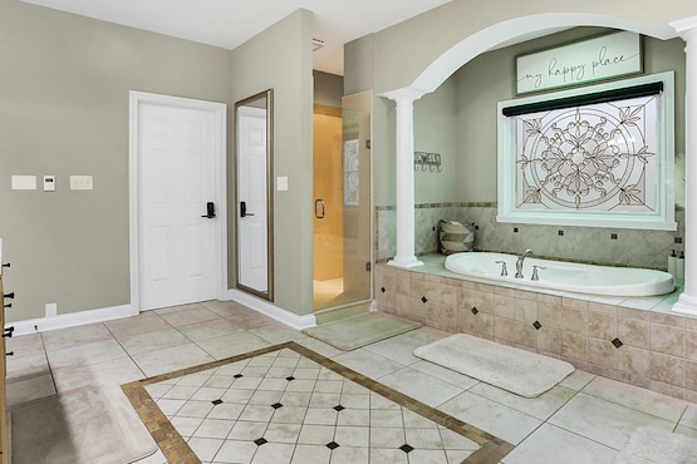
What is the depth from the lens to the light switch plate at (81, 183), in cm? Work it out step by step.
Opposite edges: (69, 182), (93, 182)
Physical size parallel to the image plane ≈ 20.7 cm
Size in the image = 93 - 69 = 24 px
Focal length ≈ 430 px
Distance = focal length * physical size / size in the image = 430 * 20.7 / 24 = 370.9 cm
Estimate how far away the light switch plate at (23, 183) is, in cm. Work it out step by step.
Opposite edges: (11, 182), (36, 182)
Physical size parallel to the image plane ≈ 20.8 cm
Size in the image = 36 - 11 = 25 px
Distance = focal length * physical size / size in the image = 430 * 20.8 / 25 = 357.8 cm
